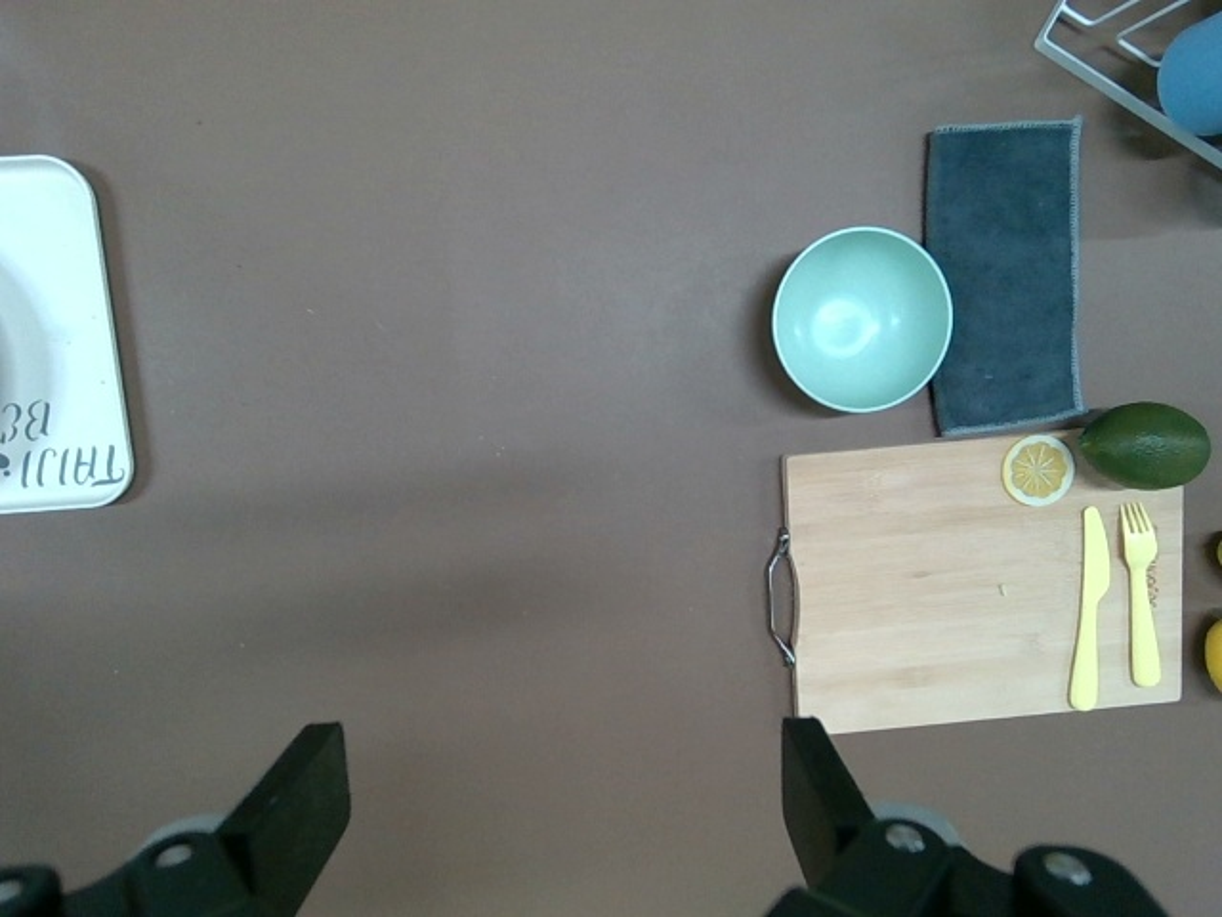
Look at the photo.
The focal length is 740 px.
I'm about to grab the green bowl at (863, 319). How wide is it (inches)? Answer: About 5 in
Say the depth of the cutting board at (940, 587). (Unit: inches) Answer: About 24 in
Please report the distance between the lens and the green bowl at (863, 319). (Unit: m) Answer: About 0.57 m
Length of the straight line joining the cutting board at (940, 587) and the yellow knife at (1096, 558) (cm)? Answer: About 13 cm
